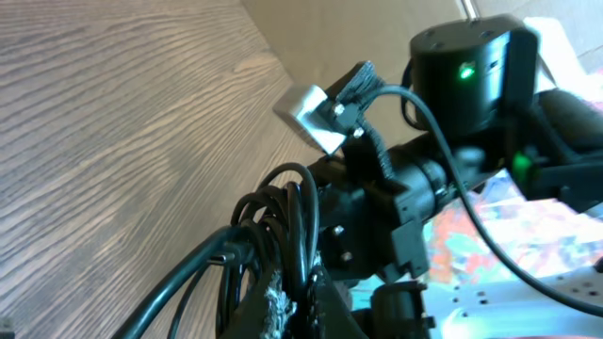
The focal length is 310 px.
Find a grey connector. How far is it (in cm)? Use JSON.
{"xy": [300, 102], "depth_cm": 17.6}
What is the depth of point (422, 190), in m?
0.210
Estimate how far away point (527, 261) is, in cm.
95.6
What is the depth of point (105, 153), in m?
0.302
